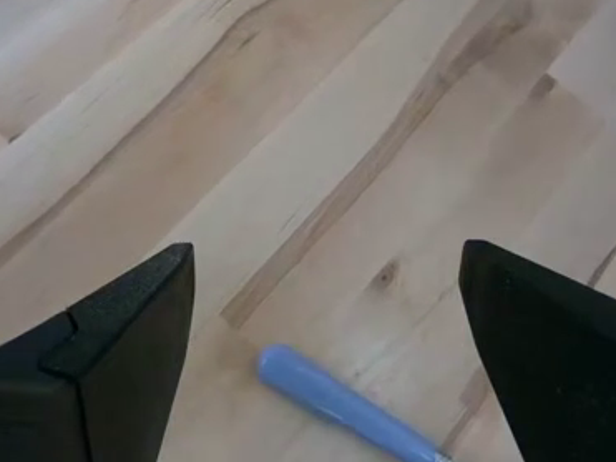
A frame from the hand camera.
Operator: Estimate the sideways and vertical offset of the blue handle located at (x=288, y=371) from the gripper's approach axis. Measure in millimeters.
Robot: 7 millimeters left; 112 millimeters down
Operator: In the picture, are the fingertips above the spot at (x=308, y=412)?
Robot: yes
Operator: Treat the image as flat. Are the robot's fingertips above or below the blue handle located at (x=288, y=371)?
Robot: above
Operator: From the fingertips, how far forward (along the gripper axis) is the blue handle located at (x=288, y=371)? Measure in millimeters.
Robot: 100 millimeters
